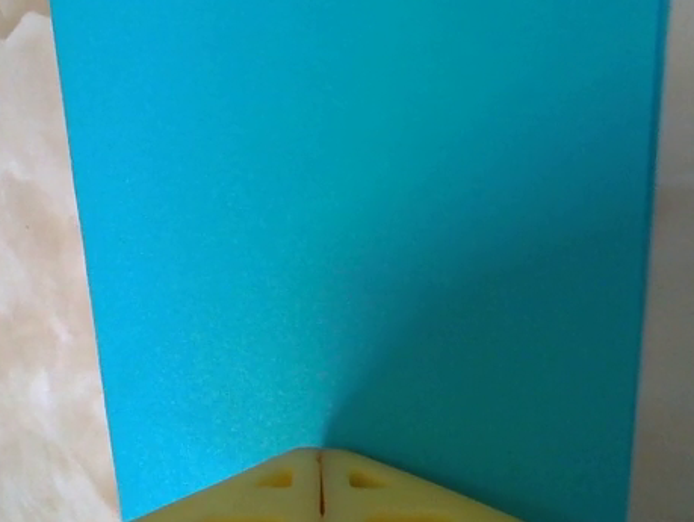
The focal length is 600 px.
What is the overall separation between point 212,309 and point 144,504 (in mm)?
56

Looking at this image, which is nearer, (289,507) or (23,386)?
(289,507)

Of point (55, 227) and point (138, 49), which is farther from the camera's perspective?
point (55, 227)

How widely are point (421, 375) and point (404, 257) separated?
1.6 centimetres

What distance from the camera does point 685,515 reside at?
0.07 m

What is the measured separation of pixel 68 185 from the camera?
11.7cm

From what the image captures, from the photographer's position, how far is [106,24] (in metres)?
0.10

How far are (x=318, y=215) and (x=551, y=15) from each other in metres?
0.04

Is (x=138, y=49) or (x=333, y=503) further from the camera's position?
(x=138, y=49)

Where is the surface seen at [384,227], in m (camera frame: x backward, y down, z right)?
(-0.077, -0.004, 0.005)

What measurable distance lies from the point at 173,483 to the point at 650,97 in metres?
0.11

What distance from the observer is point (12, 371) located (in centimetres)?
15.0

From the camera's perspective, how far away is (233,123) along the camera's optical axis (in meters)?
0.09

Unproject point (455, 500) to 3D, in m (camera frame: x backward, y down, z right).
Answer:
(-0.074, 0.029, 0.013)

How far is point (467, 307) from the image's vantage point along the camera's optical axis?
0.242 ft

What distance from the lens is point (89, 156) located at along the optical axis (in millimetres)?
110

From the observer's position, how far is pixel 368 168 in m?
0.08

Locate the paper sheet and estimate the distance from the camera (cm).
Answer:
[362,159], 7.7 cm
